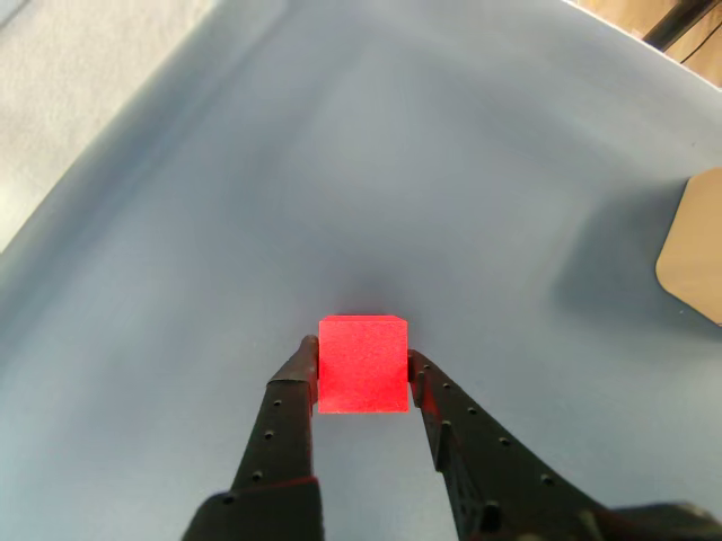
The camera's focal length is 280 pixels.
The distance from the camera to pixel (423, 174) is 167mm.
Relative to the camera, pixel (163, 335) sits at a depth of 154mm.
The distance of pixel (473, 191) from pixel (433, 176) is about 26mm.
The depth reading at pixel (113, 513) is 144mm.
